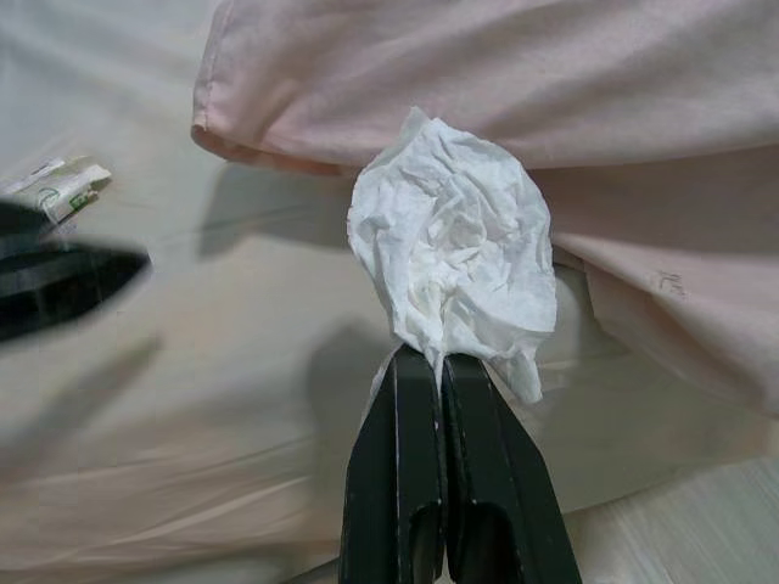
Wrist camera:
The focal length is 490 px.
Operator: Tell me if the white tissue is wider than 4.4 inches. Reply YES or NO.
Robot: NO
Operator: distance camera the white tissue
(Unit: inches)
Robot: 4.5 inches
